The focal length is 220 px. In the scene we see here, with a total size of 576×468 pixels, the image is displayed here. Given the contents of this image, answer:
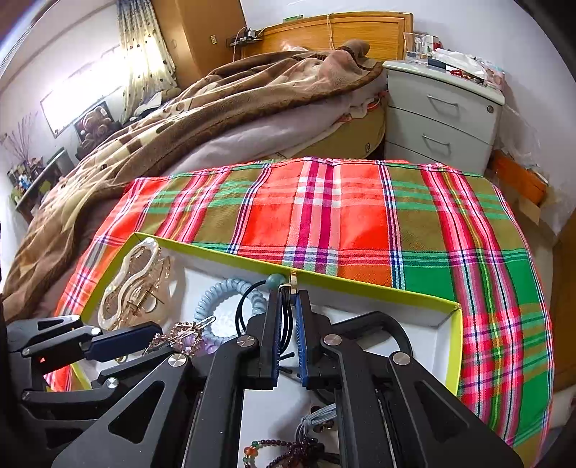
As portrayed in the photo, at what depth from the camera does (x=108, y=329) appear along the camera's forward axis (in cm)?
11.9

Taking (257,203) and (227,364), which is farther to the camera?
(257,203)

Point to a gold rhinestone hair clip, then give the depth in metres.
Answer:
[180, 333], 0.128 metres

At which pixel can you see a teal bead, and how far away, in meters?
(276, 279), 0.133 meters

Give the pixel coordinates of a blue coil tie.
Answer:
(221, 296)

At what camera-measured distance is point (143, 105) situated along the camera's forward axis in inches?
62.50

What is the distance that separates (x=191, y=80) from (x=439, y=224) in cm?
220.4

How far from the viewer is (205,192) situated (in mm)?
246

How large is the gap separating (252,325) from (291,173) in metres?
0.18

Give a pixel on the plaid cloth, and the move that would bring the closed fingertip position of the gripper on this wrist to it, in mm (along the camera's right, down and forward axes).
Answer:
[342, 216], offset (47, -58, 55)

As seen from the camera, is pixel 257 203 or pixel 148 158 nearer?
pixel 257 203

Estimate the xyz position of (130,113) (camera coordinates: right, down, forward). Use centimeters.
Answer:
(-158.2, -130.0, 154.7)

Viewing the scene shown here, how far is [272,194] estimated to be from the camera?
0.698ft

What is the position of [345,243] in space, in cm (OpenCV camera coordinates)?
(4.6, 0.1, 17.1)

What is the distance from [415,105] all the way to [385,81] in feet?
0.50

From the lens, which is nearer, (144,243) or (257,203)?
(144,243)

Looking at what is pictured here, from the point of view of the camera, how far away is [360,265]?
158 millimetres

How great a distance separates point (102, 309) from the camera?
0.13m

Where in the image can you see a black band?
[389, 324]

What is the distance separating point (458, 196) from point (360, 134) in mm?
555

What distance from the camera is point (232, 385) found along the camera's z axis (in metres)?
0.06

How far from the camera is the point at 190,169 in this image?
42.1 centimetres
